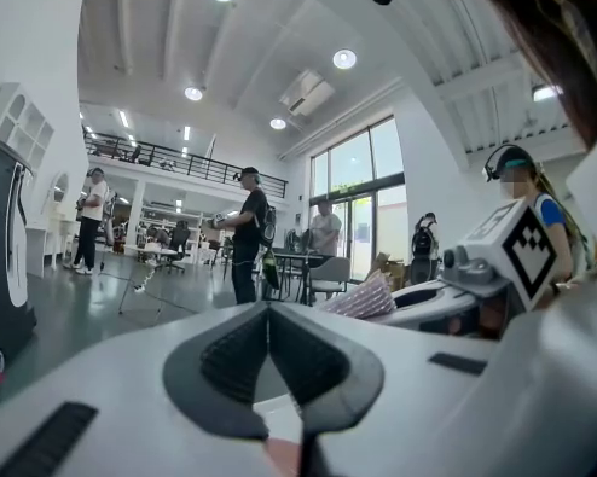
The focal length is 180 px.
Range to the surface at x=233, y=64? The z-distance from the camera to the surface at x=233, y=64 is 344.8 cm.
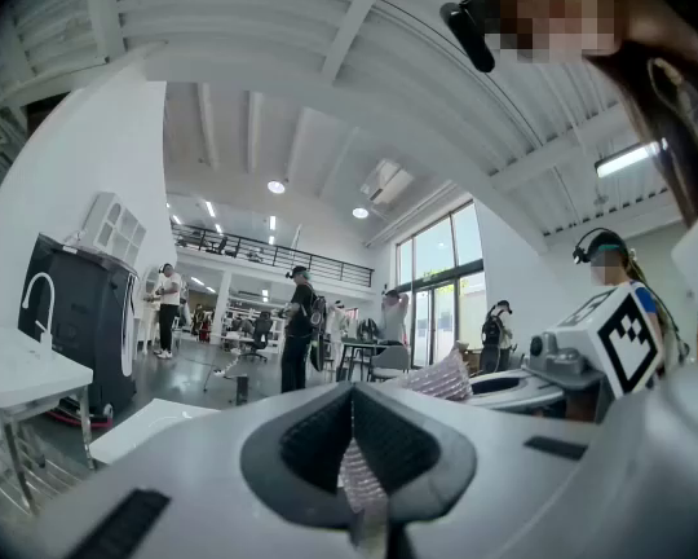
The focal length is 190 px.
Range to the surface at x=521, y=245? The z-distance from the camera to the surface at x=521, y=245 is 275.9 cm.
